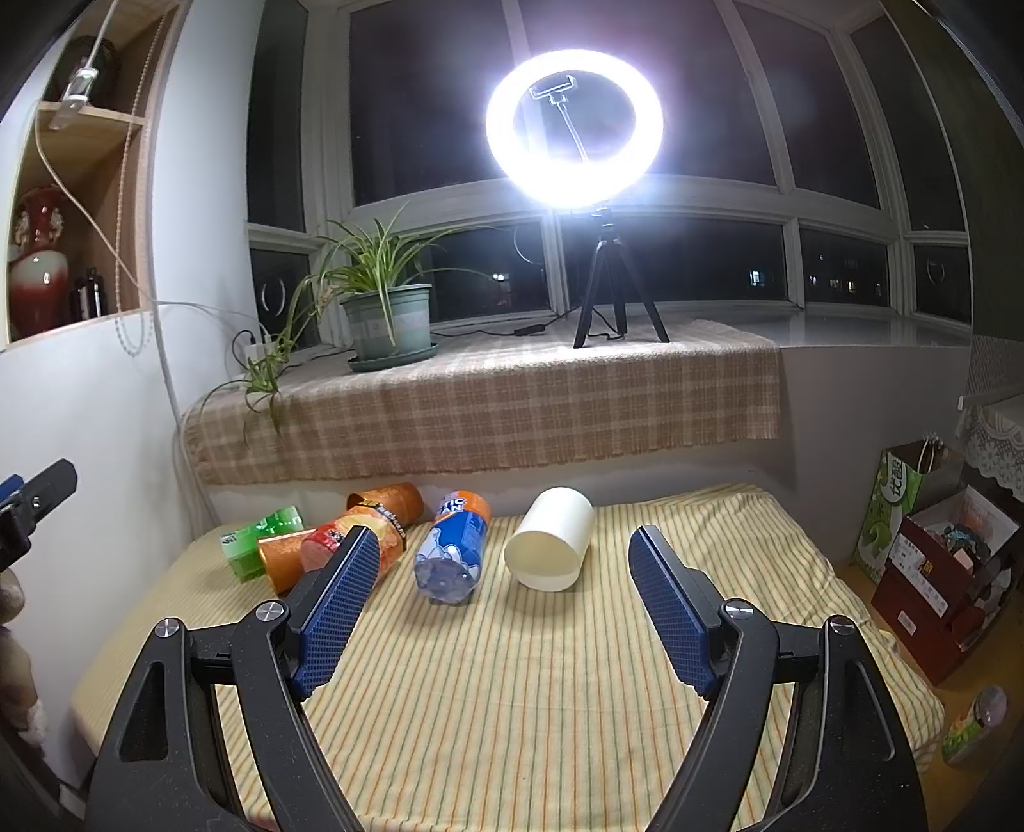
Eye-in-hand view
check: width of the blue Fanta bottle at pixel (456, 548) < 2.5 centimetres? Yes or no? No.
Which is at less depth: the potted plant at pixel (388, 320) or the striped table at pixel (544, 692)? The striped table.
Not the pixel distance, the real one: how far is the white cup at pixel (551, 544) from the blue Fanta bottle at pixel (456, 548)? 8.6 centimetres.
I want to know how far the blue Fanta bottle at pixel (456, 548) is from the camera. 34.6 centimetres.
